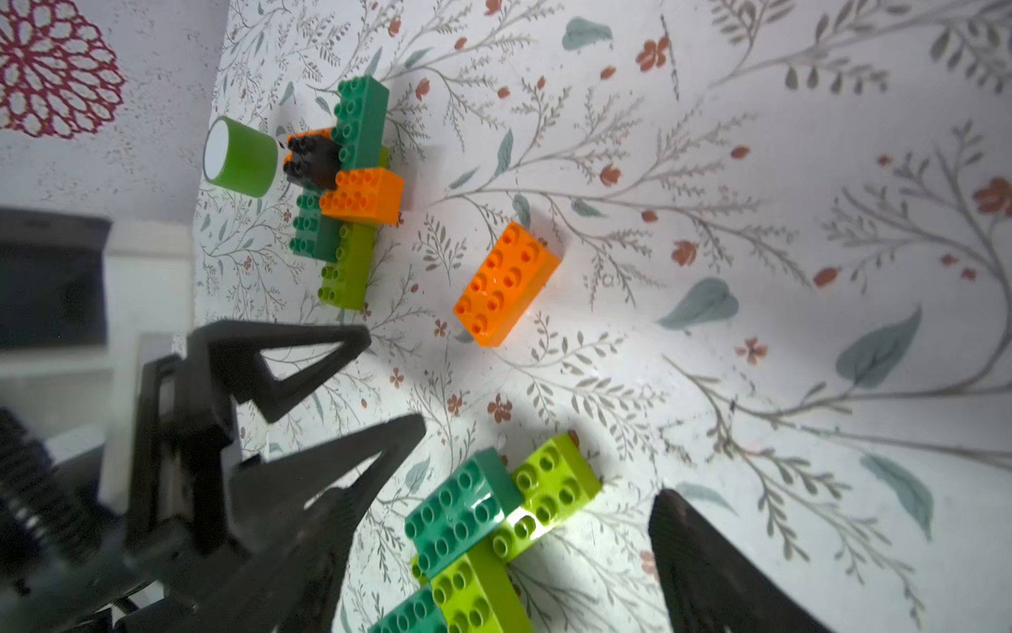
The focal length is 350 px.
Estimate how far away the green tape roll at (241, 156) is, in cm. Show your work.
Real size ≈ 6.0 cm
Opposite edges: (228, 189), (251, 128)
Apparent size = sqrt((251 - 228)^2 + (189 - 128)^2) = 65 px
Depth = focal length * real size / apparent size = 350 * 6.0 / 65 = 32.3 cm
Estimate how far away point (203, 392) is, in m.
0.151
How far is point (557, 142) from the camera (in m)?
0.213
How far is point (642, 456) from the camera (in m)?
0.174
